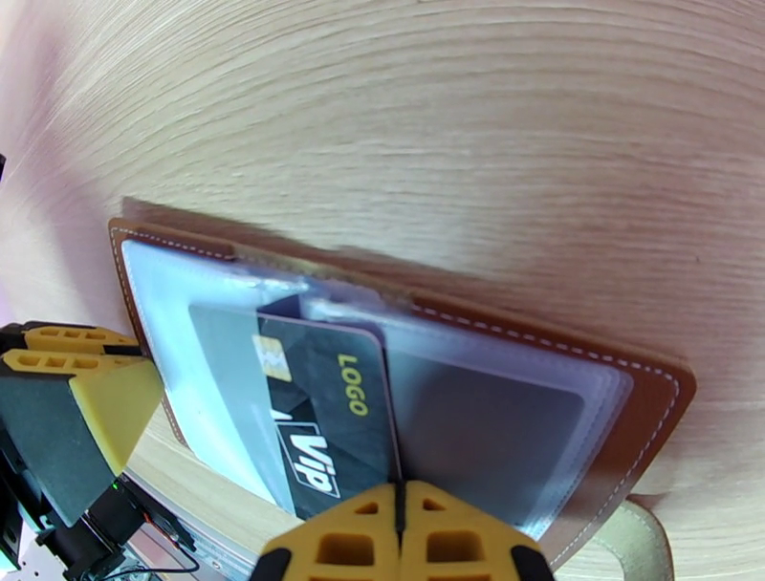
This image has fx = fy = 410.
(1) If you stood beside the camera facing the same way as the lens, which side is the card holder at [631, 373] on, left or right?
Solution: right
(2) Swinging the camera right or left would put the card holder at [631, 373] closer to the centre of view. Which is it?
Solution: right
